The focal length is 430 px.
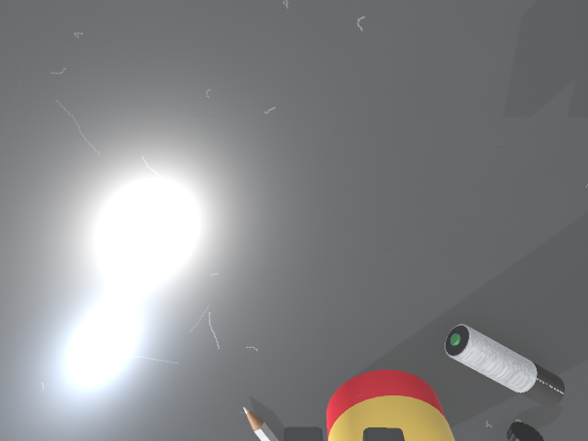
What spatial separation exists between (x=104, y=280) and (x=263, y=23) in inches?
4.52

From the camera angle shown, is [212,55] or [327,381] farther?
[327,381]

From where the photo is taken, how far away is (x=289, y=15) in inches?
5.32

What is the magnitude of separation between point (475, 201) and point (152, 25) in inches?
4.93

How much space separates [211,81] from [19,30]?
6.2cm

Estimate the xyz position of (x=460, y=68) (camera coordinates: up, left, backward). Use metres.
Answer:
(0.049, -0.054, -0.140)

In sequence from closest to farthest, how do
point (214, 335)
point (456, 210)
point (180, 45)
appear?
point (180, 45)
point (456, 210)
point (214, 335)

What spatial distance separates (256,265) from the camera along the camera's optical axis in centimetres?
16.9

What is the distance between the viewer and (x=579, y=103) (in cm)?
14.4

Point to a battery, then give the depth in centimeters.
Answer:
(504, 365), 16.9 centimeters

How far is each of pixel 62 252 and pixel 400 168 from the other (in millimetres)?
133

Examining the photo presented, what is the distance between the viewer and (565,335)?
7.06 inches

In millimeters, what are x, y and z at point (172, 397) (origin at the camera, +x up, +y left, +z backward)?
(-81, 55, -196)

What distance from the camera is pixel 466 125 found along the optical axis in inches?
5.79

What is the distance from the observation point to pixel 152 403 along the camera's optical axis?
0.197m

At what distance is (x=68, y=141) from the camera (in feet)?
0.496

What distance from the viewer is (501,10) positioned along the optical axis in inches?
5.26

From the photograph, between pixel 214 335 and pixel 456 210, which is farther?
pixel 214 335
